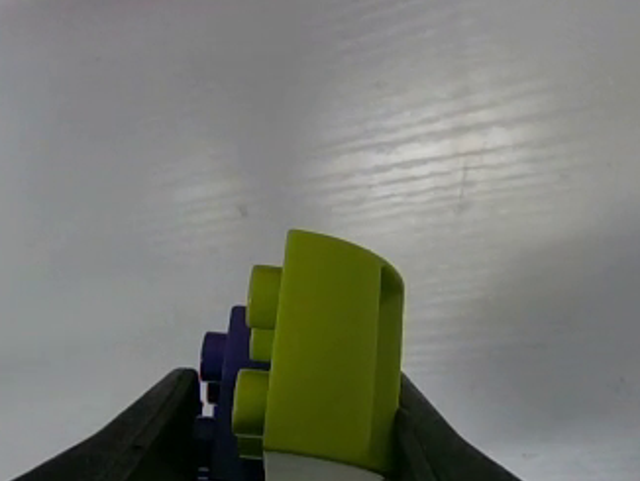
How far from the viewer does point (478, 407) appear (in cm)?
25.5

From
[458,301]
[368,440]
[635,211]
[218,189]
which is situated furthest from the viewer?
[218,189]

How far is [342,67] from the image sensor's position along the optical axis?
0.263 metres

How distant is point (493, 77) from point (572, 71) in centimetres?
2.3

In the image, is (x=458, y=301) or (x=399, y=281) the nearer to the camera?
(x=399, y=281)

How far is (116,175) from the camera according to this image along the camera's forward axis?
308 mm

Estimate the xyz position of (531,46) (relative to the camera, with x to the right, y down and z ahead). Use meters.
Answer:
(0.064, -0.058, 0.236)

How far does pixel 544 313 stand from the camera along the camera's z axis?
0.796 feet

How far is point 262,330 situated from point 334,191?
0.160 meters

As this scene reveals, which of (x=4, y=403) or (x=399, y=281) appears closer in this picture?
(x=399, y=281)

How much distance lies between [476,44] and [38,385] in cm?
23.5

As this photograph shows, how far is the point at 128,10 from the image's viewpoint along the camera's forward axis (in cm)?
29.6

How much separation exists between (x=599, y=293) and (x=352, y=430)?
0.519ft

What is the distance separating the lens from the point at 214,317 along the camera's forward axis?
29.6 cm

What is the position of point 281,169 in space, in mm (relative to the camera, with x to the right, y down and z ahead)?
(-14, -25, 276)

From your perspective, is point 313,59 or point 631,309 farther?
point 313,59

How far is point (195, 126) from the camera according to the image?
0.290 metres

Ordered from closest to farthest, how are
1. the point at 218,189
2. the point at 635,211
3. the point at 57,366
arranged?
the point at 635,211
the point at 218,189
the point at 57,366

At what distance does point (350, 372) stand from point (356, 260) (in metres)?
0.016

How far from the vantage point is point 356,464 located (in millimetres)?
99

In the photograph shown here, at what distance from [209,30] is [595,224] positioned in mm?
150

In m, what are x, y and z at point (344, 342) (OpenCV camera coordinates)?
(0.003, 0.014, 0.104)

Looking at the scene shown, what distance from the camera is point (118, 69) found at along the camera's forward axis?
0.301 metres
